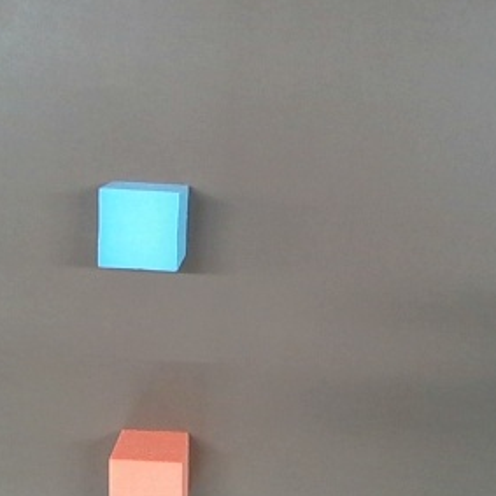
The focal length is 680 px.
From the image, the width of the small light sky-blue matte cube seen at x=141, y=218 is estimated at 0.065 metres.
